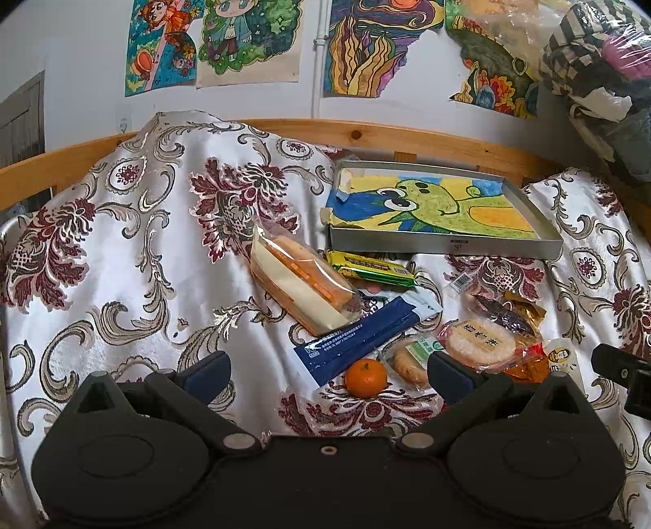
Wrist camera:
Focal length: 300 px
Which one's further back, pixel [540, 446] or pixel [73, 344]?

Pixel [73, 344].

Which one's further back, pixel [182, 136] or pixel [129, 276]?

Pixel [182, 136].

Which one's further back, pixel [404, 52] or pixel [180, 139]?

Pixel [404, 52].

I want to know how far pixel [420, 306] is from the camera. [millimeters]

321 millimetres.

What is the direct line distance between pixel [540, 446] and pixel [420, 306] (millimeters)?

279 millimetres.

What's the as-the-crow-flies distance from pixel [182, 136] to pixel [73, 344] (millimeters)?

327 millimetres.

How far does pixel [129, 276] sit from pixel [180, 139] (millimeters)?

223 millimetres.

